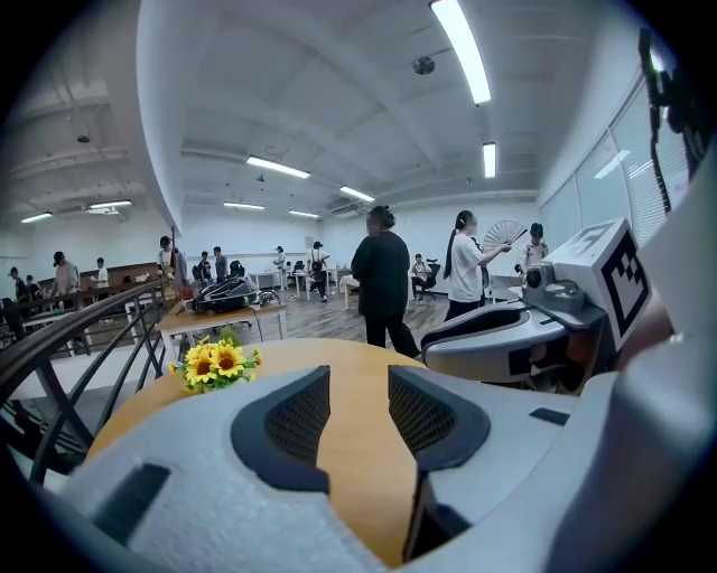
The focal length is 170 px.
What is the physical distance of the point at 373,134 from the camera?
109.51 inches

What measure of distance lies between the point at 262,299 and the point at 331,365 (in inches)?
41.21

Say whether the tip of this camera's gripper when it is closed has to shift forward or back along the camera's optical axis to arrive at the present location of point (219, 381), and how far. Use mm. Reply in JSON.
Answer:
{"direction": "forward", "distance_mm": 165}

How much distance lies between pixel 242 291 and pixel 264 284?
528.6 centimetres

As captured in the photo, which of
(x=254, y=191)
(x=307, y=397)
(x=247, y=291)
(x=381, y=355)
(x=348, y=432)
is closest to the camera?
(x=307, y=397)

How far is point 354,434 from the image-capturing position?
0.285m

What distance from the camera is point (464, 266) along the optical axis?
1589mm

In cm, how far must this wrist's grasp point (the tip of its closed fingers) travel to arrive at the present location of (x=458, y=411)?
7.0

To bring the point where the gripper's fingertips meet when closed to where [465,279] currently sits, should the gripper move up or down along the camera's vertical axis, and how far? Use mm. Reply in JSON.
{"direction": "up", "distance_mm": 108}

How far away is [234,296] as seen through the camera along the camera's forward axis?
3.549 ft

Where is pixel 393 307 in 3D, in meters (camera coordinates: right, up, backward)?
(0.296, -0.195, -1.414)

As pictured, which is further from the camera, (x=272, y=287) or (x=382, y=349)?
(x=272, y=287)

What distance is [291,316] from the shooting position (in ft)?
10.838

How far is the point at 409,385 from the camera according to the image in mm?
74

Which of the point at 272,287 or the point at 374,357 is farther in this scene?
the point at 272,287

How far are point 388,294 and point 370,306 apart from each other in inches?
7.18

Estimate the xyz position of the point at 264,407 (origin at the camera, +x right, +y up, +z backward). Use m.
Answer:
(-0.037, -0.049, -0.053)

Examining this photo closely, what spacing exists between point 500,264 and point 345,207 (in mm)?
5085

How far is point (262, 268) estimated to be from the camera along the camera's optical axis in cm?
562.1

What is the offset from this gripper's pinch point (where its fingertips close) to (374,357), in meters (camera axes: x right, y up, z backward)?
(0.051, -0.220, -0.489)

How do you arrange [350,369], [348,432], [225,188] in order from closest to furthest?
1. [348,432]
2. [350,369]
3. [225,188]

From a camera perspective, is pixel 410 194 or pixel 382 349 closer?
pixel 382 349

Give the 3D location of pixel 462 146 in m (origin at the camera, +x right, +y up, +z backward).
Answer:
(2.314, 3.119, -2.808)

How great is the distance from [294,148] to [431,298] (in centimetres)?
496.5

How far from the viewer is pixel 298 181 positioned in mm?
4295

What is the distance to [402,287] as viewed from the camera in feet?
4.701

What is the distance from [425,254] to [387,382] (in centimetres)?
479.2
